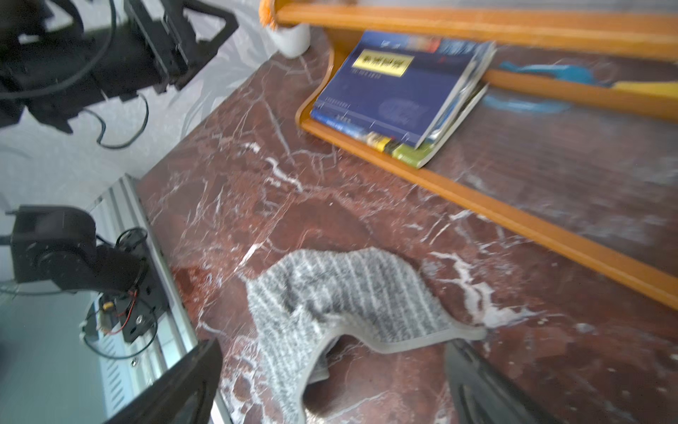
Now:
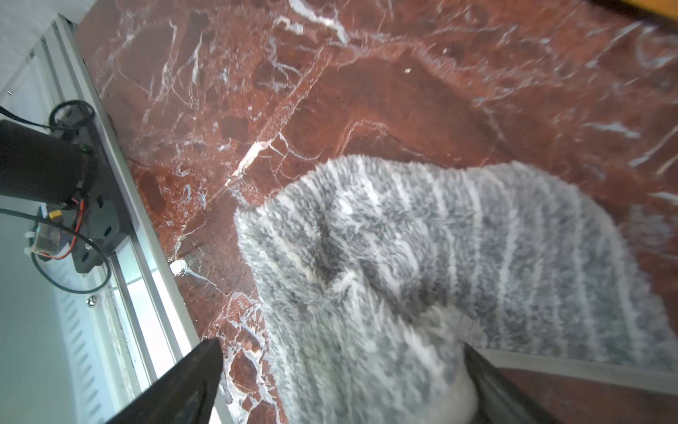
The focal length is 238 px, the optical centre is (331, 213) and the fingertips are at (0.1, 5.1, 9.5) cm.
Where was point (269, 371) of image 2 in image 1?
[259, 381]
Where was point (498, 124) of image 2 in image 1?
[370, 227]
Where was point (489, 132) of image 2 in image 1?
[367, 231]
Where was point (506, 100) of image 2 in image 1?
[373, 216]
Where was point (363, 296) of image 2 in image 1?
[305, 315]
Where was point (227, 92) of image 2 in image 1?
[237, 217]
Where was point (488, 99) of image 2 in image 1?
[365, 216]
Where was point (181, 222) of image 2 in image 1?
[204, 298]
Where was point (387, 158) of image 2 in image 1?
[317, 249]
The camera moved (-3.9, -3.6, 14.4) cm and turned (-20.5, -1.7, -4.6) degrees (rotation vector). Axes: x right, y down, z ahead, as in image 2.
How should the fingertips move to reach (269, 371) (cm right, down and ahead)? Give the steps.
Same point in image 1: (259, 381)
Lens distortion: small
Without the rotation = (259, 381) rotated by (20.5, 1.7, 4.6) degrees = (269, 270)
Disparity in y = 270 - 371 = -101 px
Pixels from centre = 270 - 213 = 57 px
Depth = (focal length * move down - pixels from centre * move ahead) / disparity = (238 * (-3.6) - 57 * 14.4) / (-101) = (-856.8 - 820.8) / (-101) = -1677.6 / (-101) = 16.6 cm
Right of the camera: about -4.3 cm
Down from the camera: about 10.3 cm
From the fingertips = (right, down, depth) - fingertips = (-4.3, 10.3, 16.6) - (0.1, 5.1, 9.5) = (-4.4, 5.2, 7.1) cm
Between the fingers? no
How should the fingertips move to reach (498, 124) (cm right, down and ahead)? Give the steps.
Same point in image 1: (370, 227)
Lens distortion: small
Without the rotation = (370, 227) rotated by (20.5, 1.7, 4.6) degrees = (381, 143)
Disparity in x = 381 - 498 = -117 px
Pixels from centre = 381 - 331 = 50 px
Depth = (focal length * move right - pixels from centre * move ahead) / disparity = (238 * (-3.9) - 50 * 14.4) / (-117) = (-928.2 - 720) / (-117) = -1648.2 / (-117) = 14.1 cm
Right of the camera: about 9.9 cm
Down from the camera: about -4.9 cm
From the fingertips = (right, down, depth) - fingertips = (9.9, -4.9, 14.1) - (0.1, 5.1, 9.5) = (9.8, -10.0, 4.6) cm
Between the fingers? no
